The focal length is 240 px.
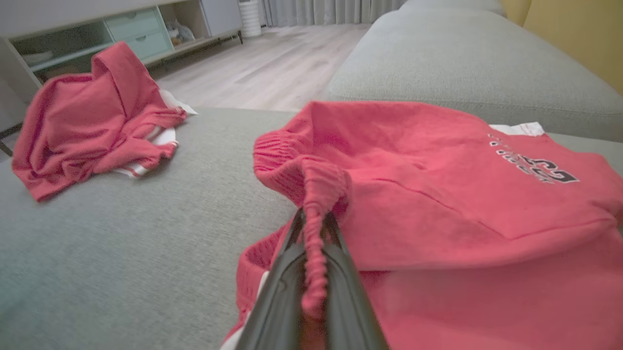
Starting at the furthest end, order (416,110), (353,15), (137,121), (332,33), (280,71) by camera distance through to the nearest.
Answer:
(353,15) → (332,33) → (280,71) → (137,121) → (416,110)

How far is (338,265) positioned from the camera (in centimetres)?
7.1

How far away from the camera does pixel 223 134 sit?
0.960ft

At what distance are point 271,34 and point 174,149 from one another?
3340 mm

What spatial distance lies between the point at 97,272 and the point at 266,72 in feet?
6.184

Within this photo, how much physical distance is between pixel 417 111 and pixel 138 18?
2.309m

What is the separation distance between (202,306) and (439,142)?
20.2 centimetres

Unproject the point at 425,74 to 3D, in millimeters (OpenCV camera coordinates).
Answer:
(214, -230, 451)

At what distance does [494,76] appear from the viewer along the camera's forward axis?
417 millimetres

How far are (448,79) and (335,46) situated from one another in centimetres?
207.7

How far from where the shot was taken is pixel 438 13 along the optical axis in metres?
0.869

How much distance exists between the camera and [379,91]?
17.75 inches

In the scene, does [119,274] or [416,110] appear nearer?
[119,274]

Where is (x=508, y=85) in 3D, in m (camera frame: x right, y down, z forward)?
(0.336, -0.188, 0.399)

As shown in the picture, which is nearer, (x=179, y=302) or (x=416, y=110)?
(x=179, y=302)

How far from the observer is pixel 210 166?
0.768ft

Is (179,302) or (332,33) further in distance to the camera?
(332,33)

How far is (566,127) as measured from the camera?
0.367 metres

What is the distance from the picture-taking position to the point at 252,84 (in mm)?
1594

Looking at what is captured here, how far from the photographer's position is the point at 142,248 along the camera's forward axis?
169mm

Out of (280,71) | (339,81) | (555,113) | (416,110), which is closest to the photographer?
(416,110)

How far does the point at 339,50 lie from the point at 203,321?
233.9 cm

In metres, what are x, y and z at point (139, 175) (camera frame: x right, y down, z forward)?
(-0.164, -0.018, 0.224)
